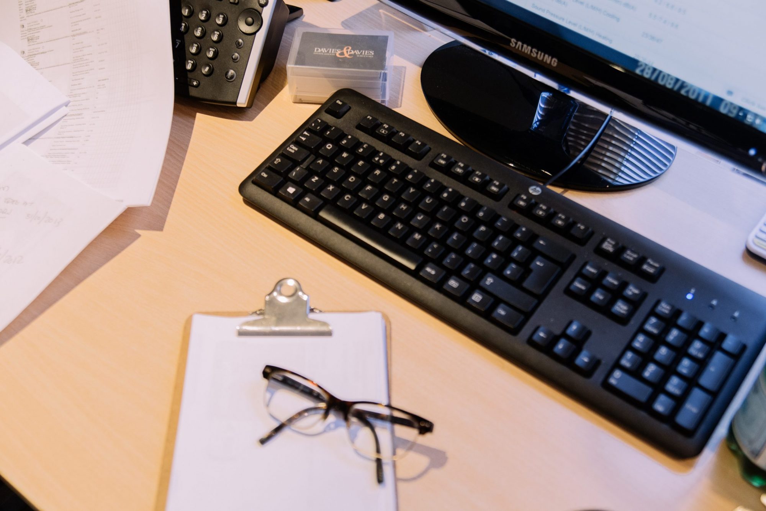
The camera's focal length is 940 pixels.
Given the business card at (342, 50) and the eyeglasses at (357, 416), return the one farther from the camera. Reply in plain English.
Looks like the business card.
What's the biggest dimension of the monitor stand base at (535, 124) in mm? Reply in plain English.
I make the monitor stand base at (535, 124) about 249 mm.
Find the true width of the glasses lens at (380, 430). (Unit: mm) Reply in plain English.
My estimate is 51 mm.
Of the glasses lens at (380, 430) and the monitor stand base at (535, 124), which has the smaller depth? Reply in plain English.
Closer: the glasses lens
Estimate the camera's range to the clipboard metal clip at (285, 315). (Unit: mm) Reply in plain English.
The camera is 750 mm from the clipboard metal clip at (285, 315).
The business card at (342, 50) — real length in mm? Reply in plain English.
Probably 85 mm.
